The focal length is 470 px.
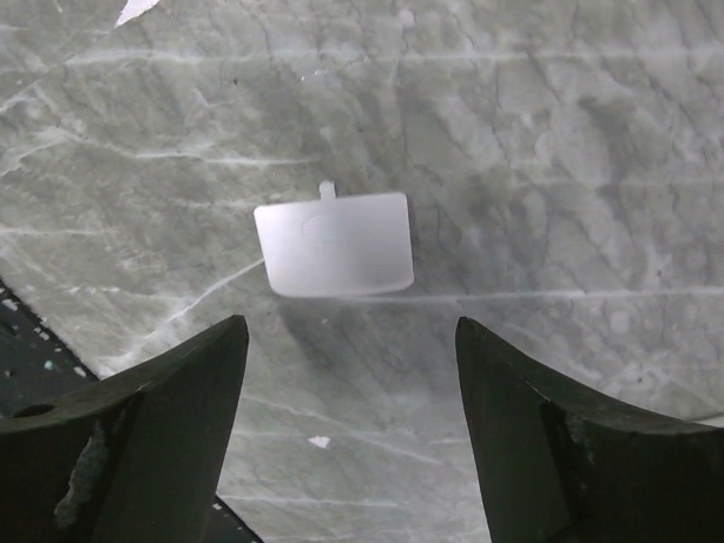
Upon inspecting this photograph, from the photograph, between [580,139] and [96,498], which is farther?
[580,139]

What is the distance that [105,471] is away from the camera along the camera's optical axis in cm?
7.1

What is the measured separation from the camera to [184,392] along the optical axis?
0.329 feet

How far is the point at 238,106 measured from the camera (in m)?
0.135

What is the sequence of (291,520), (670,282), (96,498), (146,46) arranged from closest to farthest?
1. (96,498)
2. (146,46)
3. (670,282)
4. (291,520)

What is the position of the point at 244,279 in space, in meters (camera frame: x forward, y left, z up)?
(0.167, 0.042, -0.003)

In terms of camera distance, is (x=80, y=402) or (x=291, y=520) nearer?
(x=80, y=402)

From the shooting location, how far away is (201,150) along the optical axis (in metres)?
0.143

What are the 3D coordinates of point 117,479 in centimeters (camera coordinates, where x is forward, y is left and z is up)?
(7.4, 3.9, -3.3)

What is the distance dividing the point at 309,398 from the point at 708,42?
0.176m

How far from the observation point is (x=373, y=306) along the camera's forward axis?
168 millimetres

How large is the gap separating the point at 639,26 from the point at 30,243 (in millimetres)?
204

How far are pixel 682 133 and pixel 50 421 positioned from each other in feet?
0.524

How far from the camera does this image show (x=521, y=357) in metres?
0.107

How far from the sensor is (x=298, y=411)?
201mm

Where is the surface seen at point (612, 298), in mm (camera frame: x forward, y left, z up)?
(158, -86, -9)

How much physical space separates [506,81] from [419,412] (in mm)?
132

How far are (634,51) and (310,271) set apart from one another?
11.4 centimetres

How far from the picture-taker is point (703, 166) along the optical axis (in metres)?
0.132

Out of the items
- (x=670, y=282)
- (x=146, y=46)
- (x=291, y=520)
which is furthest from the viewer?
(x=291, y=520)

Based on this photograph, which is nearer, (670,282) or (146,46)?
(146,46)

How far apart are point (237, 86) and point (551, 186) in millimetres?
97

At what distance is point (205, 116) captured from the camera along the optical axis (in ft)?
0.449
